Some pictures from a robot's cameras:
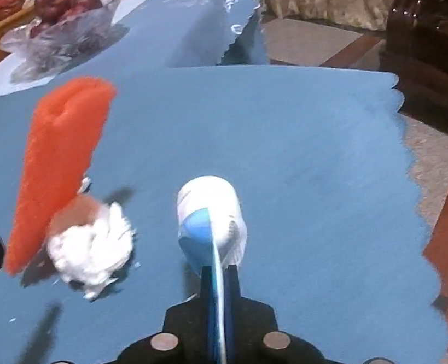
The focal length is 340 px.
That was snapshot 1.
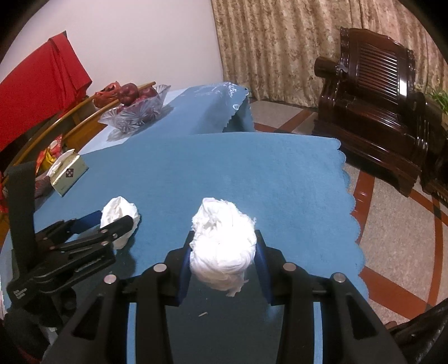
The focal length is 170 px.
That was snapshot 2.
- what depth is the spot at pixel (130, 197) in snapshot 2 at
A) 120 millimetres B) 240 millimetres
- B
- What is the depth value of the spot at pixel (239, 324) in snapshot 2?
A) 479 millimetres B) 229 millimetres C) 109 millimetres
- C
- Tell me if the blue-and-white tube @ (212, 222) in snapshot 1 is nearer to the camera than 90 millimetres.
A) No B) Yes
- A
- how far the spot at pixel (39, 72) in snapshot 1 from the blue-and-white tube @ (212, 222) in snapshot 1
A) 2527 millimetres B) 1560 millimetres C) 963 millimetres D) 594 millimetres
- D
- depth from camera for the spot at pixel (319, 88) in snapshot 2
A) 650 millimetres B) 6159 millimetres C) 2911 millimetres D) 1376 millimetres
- D
